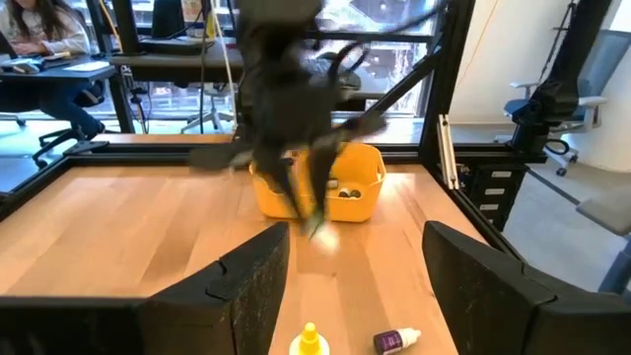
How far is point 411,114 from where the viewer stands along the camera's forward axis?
3.121 meters

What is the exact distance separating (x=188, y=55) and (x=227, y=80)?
0.140 m

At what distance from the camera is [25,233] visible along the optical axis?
437mm

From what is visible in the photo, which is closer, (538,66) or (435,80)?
(435,80)

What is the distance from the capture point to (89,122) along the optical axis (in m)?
2.226

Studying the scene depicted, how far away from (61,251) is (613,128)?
10.946ft

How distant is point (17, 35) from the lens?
187.7 cm

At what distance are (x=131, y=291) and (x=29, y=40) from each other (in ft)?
7.887

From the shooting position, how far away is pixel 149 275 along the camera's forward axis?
38.4cm

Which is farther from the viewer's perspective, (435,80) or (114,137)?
(114,137)

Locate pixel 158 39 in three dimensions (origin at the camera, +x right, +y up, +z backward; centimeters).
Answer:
(-48.1, 42.3, -95.1)

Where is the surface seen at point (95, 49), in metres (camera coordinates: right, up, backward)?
(-1.714, 1.004, -2.422)

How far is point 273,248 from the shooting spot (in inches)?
3.32

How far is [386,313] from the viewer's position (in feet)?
1.165

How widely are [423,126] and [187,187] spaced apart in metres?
0.476

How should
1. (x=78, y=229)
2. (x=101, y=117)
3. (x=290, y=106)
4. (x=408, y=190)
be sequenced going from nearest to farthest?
(x=290, y=106) → (x=78, y=229) → (x=408, y=190) → (x=101, y=117)

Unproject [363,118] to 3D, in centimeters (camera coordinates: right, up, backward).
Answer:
(4.3, 6.0, -30.9)

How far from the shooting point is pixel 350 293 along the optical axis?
37.7 centimetres

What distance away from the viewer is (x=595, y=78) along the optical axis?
8.040 ft

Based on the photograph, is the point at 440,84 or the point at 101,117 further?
the point at 101,117

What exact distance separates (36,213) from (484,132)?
3.313 meters

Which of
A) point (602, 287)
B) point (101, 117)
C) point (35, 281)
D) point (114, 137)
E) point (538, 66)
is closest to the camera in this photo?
point (35, 281)

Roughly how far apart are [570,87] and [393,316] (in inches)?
23.39
